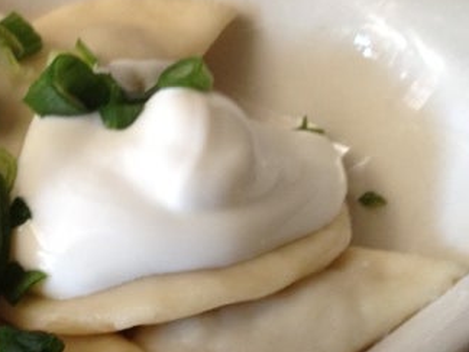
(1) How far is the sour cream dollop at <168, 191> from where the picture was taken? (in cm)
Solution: Approximately 33.6 cm.
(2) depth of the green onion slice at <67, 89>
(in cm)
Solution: Approximately 35.2 cm.
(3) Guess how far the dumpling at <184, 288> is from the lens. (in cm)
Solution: Approximately 33.7 cm.
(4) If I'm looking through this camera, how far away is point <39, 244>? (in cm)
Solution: Approximately 34.4 cm.
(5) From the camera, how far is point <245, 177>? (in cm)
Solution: Approximately 34.0 cm.
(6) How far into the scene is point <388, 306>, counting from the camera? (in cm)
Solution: Approximately 34.3 cm.
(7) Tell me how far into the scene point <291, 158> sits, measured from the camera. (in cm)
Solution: Approximately 35.8 cm.
